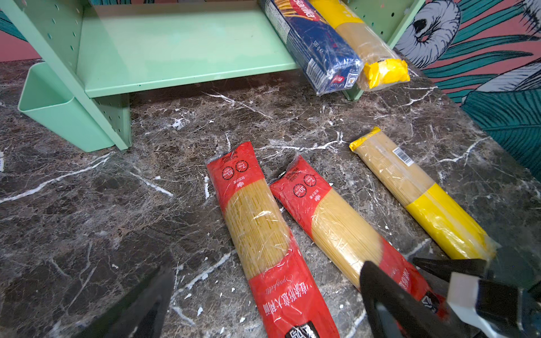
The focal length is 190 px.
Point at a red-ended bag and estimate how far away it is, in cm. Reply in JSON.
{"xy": [292, 306], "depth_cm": 22.3}
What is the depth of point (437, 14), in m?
0.575
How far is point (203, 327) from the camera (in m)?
0.235
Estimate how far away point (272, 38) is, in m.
0.332
